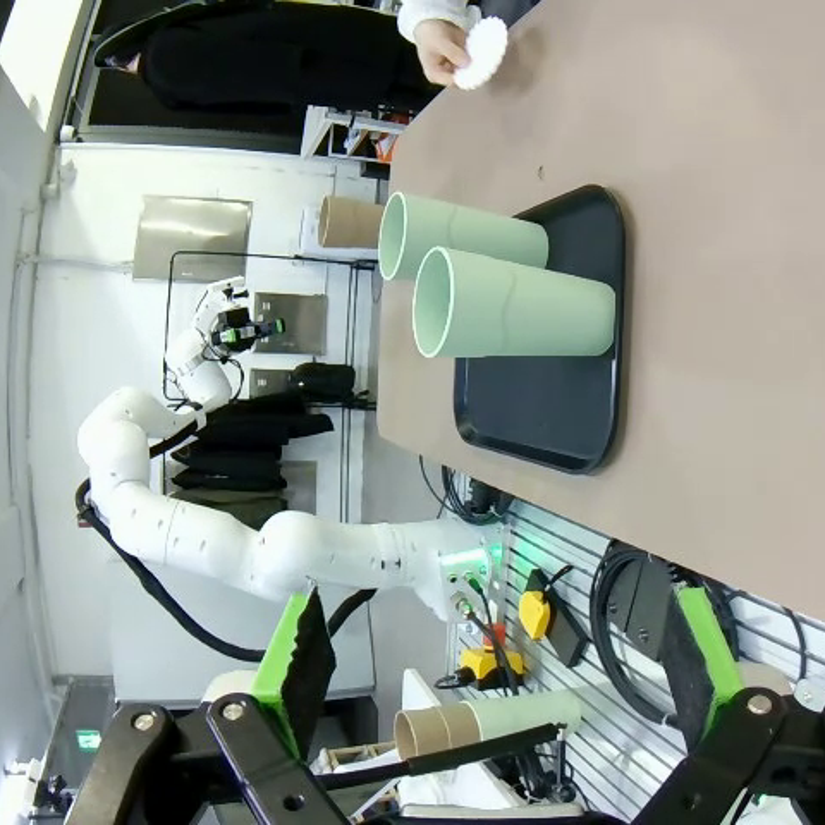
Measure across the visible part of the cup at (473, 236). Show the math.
Physical span ≈ 17.2 cm
Opposite edges: (378, 236), (547, 236)
Apparent span = 547 − 378 = 169 px
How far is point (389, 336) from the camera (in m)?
1.12
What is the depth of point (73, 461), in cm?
362.3
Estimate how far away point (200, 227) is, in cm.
378.6
